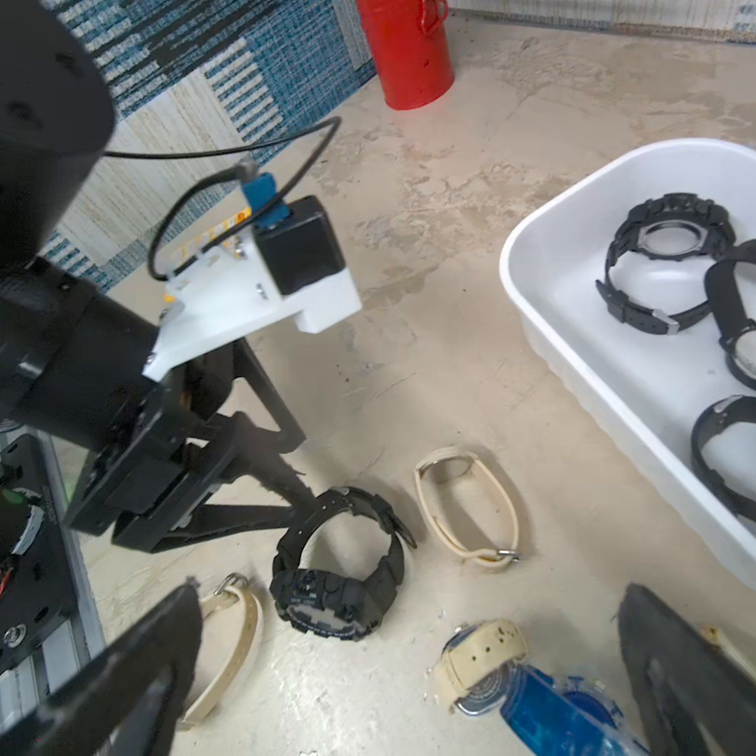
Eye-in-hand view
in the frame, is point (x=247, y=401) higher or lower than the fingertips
Higher.
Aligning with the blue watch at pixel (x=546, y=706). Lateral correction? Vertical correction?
Right 4.7 cm, down 7.8 cm.
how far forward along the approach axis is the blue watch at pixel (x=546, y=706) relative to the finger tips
2.4 cm.
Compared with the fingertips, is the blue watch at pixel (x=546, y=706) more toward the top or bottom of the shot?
Bottom.
